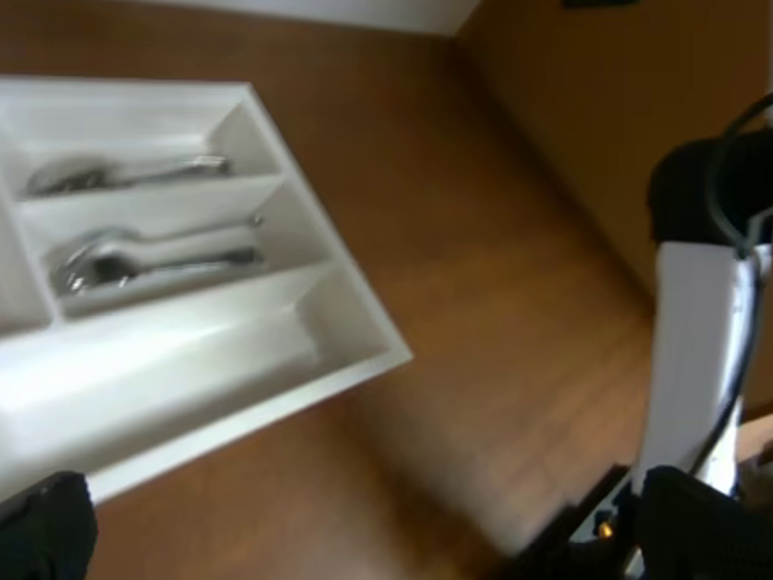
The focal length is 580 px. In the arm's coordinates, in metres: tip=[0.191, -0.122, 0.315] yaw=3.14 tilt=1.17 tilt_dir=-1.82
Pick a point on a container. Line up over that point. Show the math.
Container: pixel (135, 375)
Where the gripper would land: below the picture
Gap right in the picture ≈ -0.008 m
Gap up in the picture ≈ 0.178 m
Picture right, in the arm's axes = (cos(yaw), sin(yaw)) = (cos(3.14), sin(3.14)) = (-1.000, 0.002)
Picture up, in the arm's axes = (-sin(yaw), cos(yaw)) = (-0.002, -1.000)
Move = gap right * picture right + gap up * picture up = -0.008 * (-1.000, 0.002) + 0.178 * (-0.002, -1.000) = (0.008, -0.178) m
Target = tip + move = (0.191, -0.122) + (0.008, -0.178) = (0.199, -0.300) m
Distance to move = sqrt(0.008^2 + (-0.178)^2) = 0.178 m
Already lined up (within 0.02 m)? 0.178 >= 0.02, so no
